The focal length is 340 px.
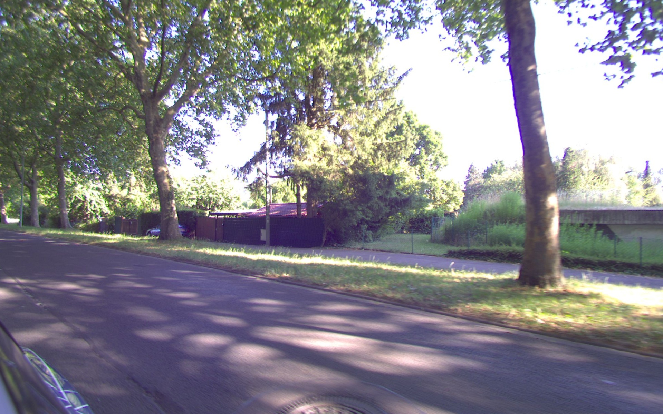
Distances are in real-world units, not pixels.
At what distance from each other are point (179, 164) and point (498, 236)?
1845 centimetres

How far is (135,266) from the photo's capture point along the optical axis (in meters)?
9.65

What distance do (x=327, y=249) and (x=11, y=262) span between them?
38.8 feet

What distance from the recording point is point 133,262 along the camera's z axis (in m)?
10.8

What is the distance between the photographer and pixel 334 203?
18.7 metres

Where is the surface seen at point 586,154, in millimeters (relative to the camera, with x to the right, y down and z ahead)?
(43814, -8439, 57930)

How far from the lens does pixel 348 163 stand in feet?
59.2

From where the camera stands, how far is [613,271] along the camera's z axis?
10.5 meters

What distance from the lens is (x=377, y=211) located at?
58.7 ft

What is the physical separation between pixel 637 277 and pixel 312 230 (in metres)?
13.1

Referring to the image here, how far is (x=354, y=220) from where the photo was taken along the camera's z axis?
1806 cm

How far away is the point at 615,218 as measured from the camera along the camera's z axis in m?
14.4

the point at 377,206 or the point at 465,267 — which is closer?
the point at 465,267

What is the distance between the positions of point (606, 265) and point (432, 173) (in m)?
27.4

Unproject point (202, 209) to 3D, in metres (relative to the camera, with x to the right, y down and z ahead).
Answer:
(-12.52, 0.42, 34.73)

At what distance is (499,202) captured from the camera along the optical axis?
19.6 metres

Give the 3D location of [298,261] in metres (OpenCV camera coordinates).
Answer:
(-0.87, 1.71, 10.82)

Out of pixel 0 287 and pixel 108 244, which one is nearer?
pixel 0 287

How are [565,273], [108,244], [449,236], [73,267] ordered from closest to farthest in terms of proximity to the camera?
[565,273]
[73,267]
[108,244]
[449,236]

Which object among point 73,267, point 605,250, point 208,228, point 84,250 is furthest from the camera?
point 208,228

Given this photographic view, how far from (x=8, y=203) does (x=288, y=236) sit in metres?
57.5

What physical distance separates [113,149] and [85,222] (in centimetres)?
2402

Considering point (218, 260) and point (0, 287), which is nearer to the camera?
point (0, 287)
